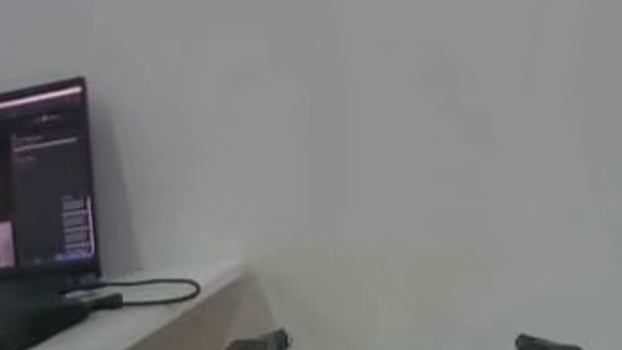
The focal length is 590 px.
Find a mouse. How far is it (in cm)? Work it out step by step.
Pixel: (0, 329)
Edges: (20, 305), (27, 347)
Size in the image = √((27 − 20)² + (347 − 305)²) = 43 px
Physical size ≈ 3.6 cm
Distance from the camera = focal length × physical size / size in the image = 590 × 3.6 / 43 = 49.4 cm
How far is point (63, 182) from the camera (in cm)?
70.3
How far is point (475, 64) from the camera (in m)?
0.660
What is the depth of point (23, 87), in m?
0.752
